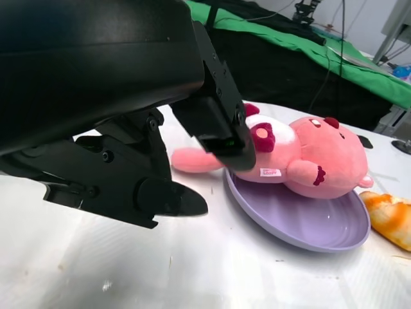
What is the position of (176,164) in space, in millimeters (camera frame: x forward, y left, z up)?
(316, 40, -12)

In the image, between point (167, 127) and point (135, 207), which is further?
point (167, 127)

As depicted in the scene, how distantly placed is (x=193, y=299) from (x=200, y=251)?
1.83 inches

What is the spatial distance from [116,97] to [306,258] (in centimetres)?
28.4

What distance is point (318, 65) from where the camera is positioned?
2.791 feet

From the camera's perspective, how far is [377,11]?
171.1 centimetres

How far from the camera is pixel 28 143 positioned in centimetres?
6.1

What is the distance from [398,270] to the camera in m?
0.307

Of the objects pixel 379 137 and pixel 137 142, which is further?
pixel 379 137

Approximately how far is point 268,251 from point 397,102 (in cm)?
90.0

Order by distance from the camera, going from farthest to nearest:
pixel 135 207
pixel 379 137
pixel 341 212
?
pixel 379 137
pixel 341 212
pixel 135 207

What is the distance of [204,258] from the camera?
24.5 centimetres

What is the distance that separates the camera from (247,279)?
24.1cm

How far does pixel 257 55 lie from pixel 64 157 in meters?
0.873

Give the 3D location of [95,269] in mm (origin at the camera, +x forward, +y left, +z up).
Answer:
(208, 93, -95)

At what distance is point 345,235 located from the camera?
0.316 meters

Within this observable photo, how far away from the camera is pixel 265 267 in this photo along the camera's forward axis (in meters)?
0.256

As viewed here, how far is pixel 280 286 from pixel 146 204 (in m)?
0.203

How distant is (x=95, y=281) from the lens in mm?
200

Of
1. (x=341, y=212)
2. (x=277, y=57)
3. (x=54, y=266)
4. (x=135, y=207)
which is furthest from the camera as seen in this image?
(x=277, y=57)

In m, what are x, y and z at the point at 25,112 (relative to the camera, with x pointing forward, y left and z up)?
(0.057, 0.041, 0.009)

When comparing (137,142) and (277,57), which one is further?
(277,57)

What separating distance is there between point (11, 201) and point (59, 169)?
20.8 cm
